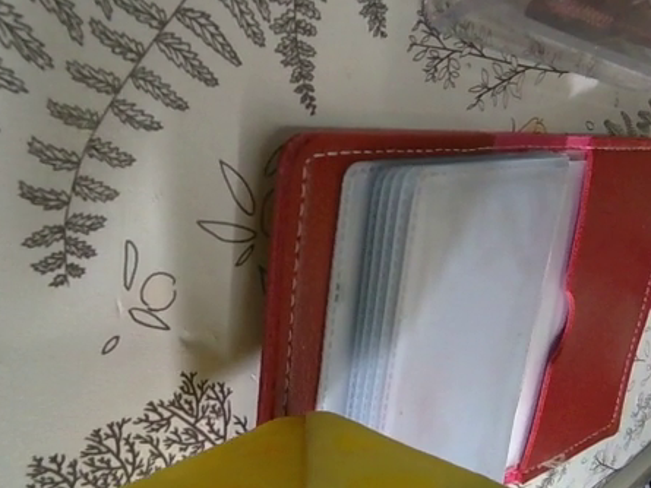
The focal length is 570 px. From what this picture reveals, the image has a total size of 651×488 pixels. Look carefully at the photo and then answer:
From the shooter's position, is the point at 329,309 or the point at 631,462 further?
the point at 631,462

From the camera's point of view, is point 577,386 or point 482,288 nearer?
point 482,288

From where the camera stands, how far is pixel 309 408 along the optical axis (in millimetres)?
98

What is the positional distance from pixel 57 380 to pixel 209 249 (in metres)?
0.03

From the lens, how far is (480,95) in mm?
121

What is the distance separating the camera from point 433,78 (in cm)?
10.9

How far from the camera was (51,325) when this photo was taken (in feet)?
0.24

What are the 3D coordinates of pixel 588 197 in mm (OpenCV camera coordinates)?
(69, -12, 152)

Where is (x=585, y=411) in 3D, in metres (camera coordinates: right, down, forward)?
(0.084, 0.054, 0.189)

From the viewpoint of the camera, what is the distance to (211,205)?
0.274 ft

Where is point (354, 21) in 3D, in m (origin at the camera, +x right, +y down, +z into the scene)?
(0.005, -0.036, 0.092)

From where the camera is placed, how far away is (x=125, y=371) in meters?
0.08

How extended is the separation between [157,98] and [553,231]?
96 mm

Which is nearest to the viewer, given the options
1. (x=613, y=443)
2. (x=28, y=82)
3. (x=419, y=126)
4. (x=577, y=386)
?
(x=28, y=82)

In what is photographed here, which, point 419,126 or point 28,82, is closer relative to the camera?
point 28,82

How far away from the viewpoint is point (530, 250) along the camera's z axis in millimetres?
127

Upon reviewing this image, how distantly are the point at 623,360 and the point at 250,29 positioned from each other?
0.18 m

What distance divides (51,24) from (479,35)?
0.08m

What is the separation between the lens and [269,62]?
8.4 centimetres

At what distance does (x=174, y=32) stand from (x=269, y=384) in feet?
0.18

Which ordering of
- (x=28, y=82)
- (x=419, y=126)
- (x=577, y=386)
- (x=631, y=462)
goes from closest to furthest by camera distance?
(x=28, y=82), (x=419, y=126), (x=577, y=386), (x=631, y=462)

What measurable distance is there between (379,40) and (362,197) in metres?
0.03

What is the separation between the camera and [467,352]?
121 millimetres
